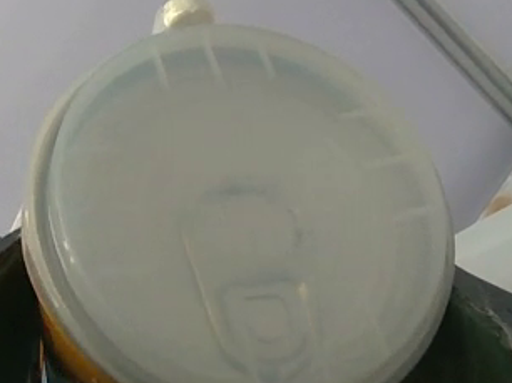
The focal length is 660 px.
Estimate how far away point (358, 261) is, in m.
0.093
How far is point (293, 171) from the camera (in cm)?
10.0
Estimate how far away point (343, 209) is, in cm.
9.7
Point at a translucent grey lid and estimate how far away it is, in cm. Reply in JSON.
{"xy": [240, 234], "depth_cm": 9.2}
